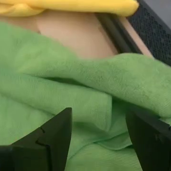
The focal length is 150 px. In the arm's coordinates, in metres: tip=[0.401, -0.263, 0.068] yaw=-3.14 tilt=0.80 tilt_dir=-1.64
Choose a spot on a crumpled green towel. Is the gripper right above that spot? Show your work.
Crumpled green towel: pixel (74, 81)
Spot straight below the gripper: (92, 123)
Error right in the image ≈ -0.020 m
Error up in the image ≈ 0.043 m
Image right, in the arm's axes = (cos(yaw), sin(yaw)) = (cos(-3.14), sin(-3.14)) = (-1.000, -0.002)
Image up, in the arm's axes = (-sin(yaw), cos(yaw)) = (0.002, -1.000)
Move = error right · image right + error up · image up = -0.020 · (-1.000, -0.002) + 0.043 · (0.002, -1.000) = (0.020, -0.043) m
Goal = tip + move = (0.401, -0.263) + (0.020, -0.043) = (0.421, -0.306) m
Length of the move = √(0.020² + (-0.043)²) = 0.047 m
Lined up (within 0.02 m)? 0.047 ≥ 0.02, so no
